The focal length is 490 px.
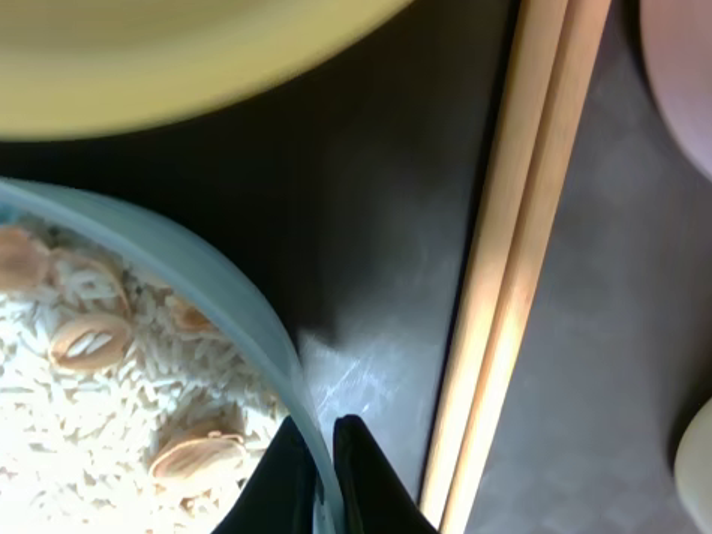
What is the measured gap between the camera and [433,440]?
0.124m

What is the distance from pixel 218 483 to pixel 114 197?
2.54 inches

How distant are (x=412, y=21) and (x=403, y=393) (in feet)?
0.268

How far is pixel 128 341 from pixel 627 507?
14.3 cm

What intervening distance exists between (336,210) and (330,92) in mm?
23

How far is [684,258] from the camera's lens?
0.379 ft

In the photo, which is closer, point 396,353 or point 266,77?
point 266,77

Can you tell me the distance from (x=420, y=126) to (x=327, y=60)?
22 millimetres

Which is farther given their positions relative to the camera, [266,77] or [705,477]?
[705,477]

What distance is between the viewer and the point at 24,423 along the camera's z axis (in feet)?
0.313

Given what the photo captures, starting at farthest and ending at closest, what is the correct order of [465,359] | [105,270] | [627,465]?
[627,465]
[465,359]
[105,270]

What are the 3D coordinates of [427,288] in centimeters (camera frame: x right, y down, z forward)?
(1.6, 0.5, 11.1)

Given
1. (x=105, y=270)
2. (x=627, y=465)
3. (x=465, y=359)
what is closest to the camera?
(x=105, y=270)

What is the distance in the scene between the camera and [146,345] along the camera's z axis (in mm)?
95

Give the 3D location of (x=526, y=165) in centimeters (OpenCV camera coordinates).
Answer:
(3.4, -2.0, 10.0)

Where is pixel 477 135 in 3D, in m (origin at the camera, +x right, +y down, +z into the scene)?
(0.024, -0.026, 0.099)

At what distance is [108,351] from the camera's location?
94 mm

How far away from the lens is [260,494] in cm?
6.2

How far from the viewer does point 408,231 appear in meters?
0.105

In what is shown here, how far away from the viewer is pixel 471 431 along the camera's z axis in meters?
0.122

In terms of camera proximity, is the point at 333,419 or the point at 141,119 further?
the point at 333,419

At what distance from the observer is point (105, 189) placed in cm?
9.4
